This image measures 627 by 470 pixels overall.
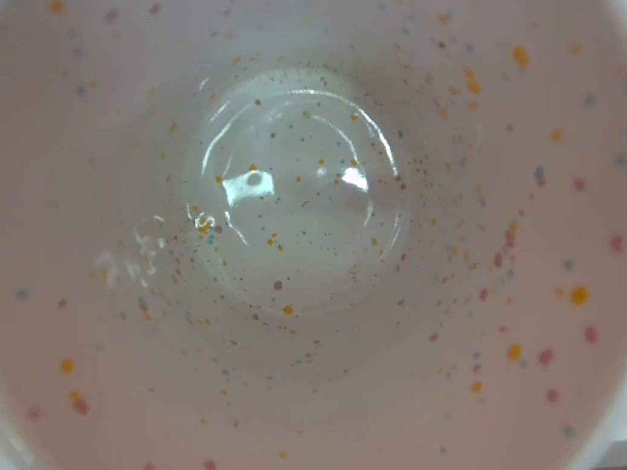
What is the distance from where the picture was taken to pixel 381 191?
0.444ft

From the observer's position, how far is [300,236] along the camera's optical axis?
0.445 ft

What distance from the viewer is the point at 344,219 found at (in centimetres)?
13.6

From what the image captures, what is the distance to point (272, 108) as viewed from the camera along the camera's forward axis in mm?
131

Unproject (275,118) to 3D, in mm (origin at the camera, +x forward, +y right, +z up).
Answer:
(131, -13, 36)

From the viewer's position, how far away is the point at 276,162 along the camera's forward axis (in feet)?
0.436

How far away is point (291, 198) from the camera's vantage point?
134 millimetres

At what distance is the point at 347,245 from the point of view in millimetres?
137

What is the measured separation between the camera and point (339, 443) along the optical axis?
7.7 centimetres

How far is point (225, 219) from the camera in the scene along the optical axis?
0.437 ft
